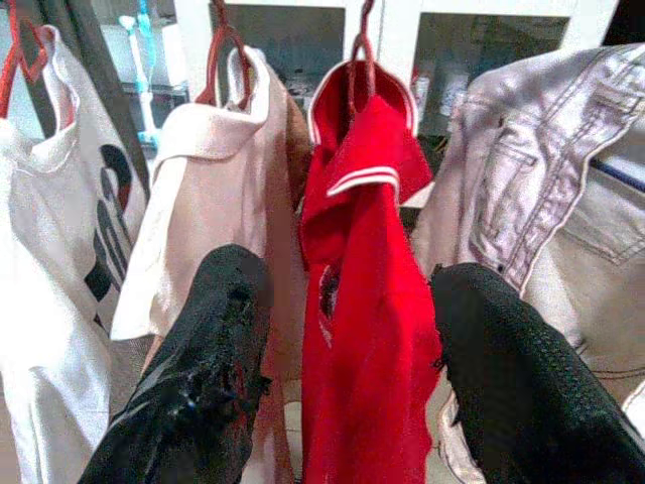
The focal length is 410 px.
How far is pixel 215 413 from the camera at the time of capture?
0.199ft

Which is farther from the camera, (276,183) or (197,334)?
(276,183)

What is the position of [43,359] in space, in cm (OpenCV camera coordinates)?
(-15.6, 6.8, 22.7)

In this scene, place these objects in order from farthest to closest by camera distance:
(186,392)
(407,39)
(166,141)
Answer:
1. (407,39)
2. (166,141)
3. (186,392)

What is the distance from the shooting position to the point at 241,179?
284 millimetres

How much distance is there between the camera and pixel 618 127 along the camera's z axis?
0.281 meters

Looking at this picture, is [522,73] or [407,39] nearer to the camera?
[522,73]

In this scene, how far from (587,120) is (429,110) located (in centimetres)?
58.9

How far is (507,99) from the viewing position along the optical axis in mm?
346

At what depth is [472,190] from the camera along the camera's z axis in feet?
1.221

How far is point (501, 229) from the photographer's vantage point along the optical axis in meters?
0.347

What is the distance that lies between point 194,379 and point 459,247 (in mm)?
369

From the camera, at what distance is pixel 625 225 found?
294mm

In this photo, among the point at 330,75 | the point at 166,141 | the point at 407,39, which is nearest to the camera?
the point at 166,141

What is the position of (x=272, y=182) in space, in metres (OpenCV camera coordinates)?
(-0.040, -0.046, 0.334)

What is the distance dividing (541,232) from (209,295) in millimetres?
325

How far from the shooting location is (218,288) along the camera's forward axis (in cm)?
7.9

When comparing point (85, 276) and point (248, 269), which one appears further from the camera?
point (85, 276)

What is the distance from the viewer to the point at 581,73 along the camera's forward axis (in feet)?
0.966

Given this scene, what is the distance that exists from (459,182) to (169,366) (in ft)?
1.255

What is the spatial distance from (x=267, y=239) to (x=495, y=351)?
27.5cm

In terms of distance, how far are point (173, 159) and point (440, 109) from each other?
2.449 feet

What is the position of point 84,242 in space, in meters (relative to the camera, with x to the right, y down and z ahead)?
(-0.186, 0.004, 0.316)
